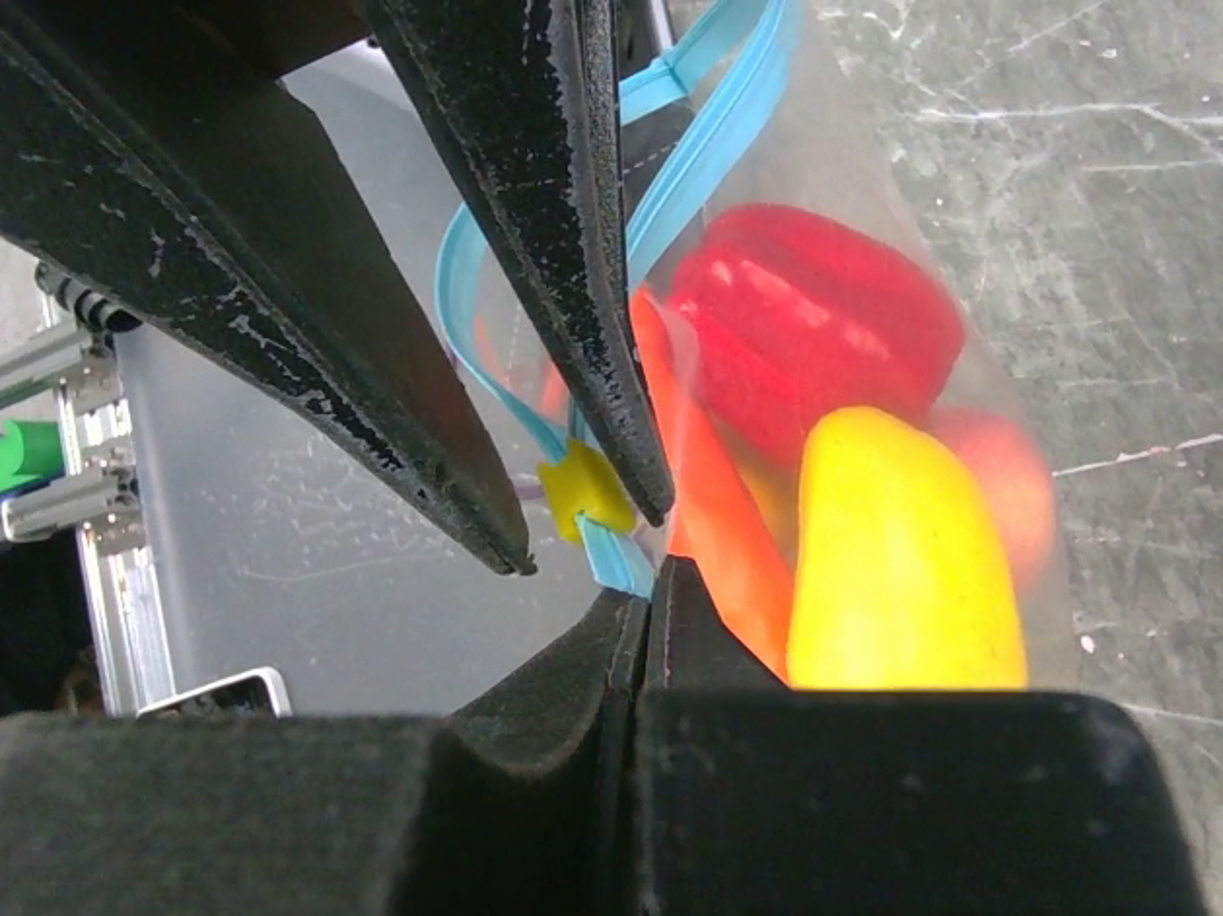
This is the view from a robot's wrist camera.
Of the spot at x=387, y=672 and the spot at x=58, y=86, the spot at x=58, y=86 is higher.
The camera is 45 cm above the counter.
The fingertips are 32 cm off the counter.
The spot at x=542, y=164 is 38 cm above the counter.
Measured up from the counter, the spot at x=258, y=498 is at 0 cm.
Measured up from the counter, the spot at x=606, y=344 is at 36 cm.
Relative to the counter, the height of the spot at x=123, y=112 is 41 cm.
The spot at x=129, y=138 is 41 cm above the counter.
